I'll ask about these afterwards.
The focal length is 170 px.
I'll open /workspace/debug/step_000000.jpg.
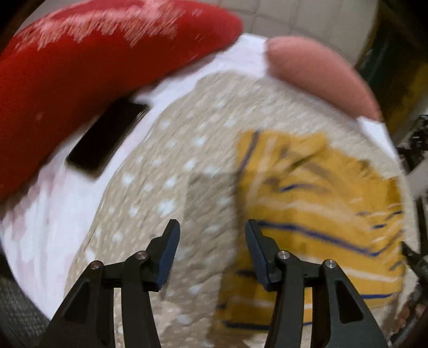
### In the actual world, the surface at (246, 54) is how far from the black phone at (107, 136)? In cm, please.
From the surface at (246, 54) to the black phone at (107, 136) it is 56.8 cm.

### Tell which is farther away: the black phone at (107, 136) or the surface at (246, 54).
Of the black phone at (107, 136) and the surface at (246, 54), the more remote from the camera is the surface at (246, 54).

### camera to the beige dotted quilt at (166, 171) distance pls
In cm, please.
The z-distance from the camera to the beige dotted quilt at (166, 171) is 17.2 cm.

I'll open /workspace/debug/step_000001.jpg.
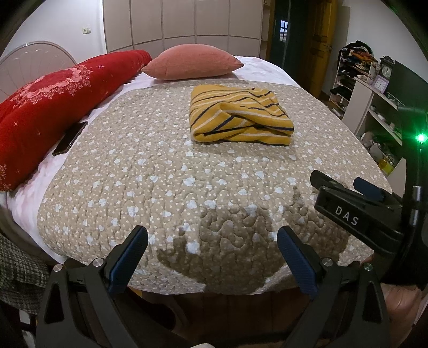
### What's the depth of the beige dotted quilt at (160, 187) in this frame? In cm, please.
The scene depth at the beige dotted quilt at (160, 187) is 23.6 cm.

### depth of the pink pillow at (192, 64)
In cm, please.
The distance between the camera and the pink pillow at (192, 64) comes out to 53.7 cm.

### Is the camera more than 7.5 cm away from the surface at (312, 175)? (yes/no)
Yes.

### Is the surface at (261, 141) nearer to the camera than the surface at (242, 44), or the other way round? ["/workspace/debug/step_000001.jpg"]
Of the surface at (242, 44) and the surface at (261, 141), the lower depth value goes to the surface at (261, 141).

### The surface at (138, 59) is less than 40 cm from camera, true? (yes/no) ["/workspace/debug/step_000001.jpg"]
No.

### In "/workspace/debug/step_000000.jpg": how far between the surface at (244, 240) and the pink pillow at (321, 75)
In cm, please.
In the real scene, the surface at (244, 240) and the pink pillow at (321, 75) are separated by 43.0 cm, point to point.

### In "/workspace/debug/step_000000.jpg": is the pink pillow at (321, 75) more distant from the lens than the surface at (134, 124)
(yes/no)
Yes.

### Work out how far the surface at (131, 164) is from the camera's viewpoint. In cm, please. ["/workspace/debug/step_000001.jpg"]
The camera sees the surface at (131, 164) at a depth of 26.3 cm.

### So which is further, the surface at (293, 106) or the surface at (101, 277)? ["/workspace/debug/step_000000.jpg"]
When the surface at (293, 106) and the surface at (101, 277) are compared by camera distance, the farther is the surface at (293, 106).

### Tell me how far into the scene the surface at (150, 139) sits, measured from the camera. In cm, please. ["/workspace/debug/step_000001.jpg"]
The surface at (150, 139) lies at roughly 31.9 cm from the camera.

